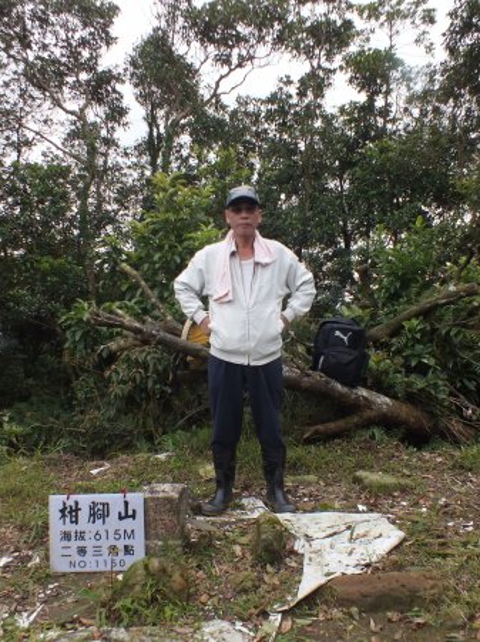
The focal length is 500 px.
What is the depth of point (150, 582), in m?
2.102
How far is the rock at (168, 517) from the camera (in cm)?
237.9
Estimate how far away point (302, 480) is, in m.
3.520
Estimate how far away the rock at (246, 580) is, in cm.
225.0
